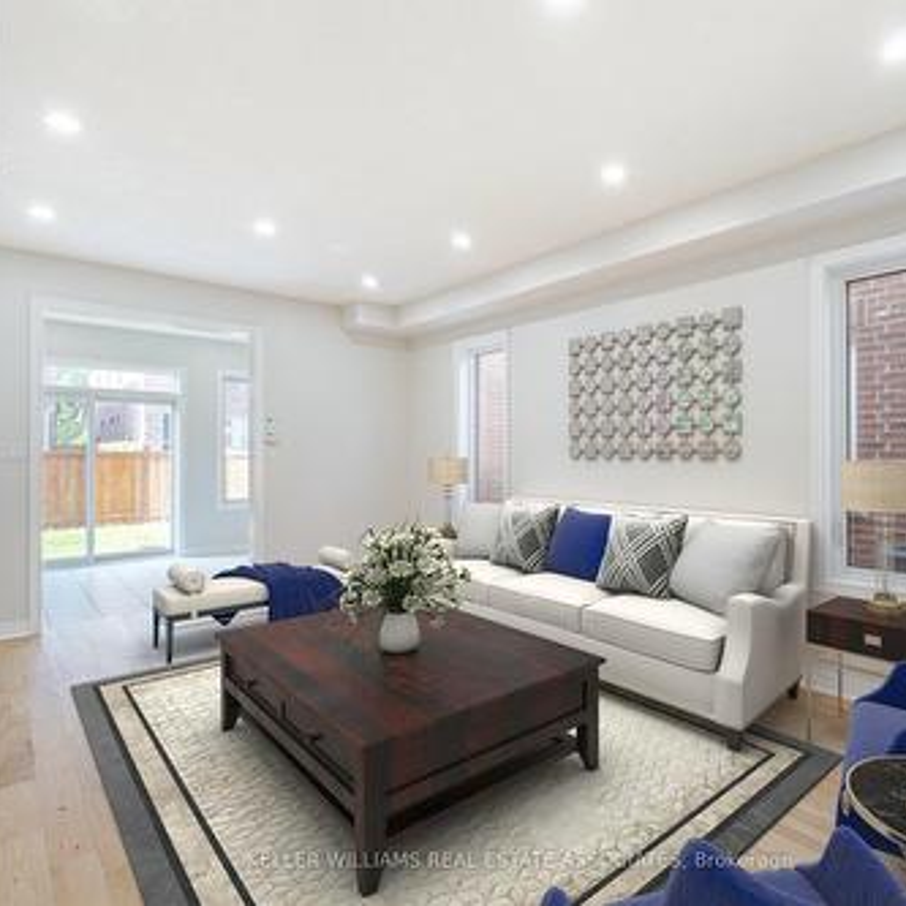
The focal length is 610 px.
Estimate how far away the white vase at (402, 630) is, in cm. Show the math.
Endpoints: (378, 633), (421, 633)
Physical size ≈ 18.8 cm
Size in pixels = 421 - 378 = 43 px
Distance from the camera = focal length * physical size / size in pixels = 610 * 18.8 / 43 = 266.7 cm
